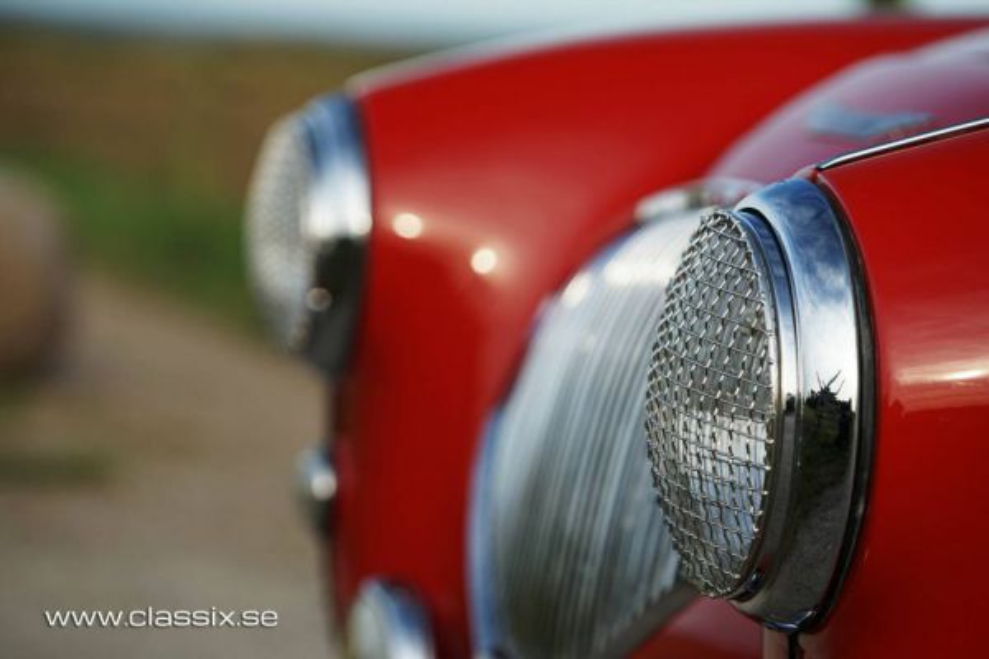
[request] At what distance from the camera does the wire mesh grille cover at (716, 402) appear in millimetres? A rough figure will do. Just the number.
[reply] 1103
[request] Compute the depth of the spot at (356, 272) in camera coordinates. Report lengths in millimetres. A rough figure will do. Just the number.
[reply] 1788
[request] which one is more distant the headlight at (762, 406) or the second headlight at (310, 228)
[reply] second headlight
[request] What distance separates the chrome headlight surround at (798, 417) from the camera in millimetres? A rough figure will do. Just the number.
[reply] 1067
